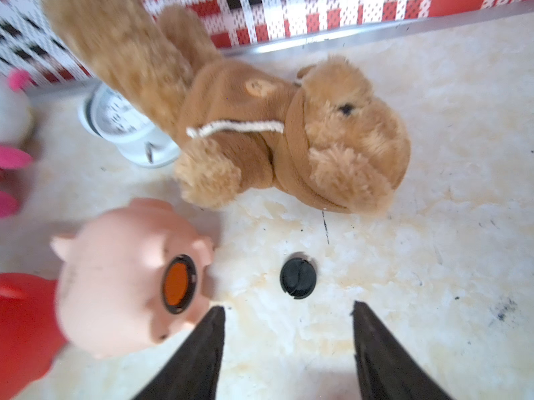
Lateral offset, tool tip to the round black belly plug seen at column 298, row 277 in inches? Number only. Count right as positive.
+0.4

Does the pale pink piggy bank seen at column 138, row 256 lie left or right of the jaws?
left

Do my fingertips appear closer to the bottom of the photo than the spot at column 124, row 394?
no

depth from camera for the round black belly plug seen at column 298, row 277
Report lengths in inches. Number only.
8.8

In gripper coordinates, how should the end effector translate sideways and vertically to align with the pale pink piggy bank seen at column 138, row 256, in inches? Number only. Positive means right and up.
(-4.3, -0.9)

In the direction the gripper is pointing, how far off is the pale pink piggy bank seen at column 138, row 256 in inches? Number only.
2.6

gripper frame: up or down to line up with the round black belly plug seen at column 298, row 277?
down

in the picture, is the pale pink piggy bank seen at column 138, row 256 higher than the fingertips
yes

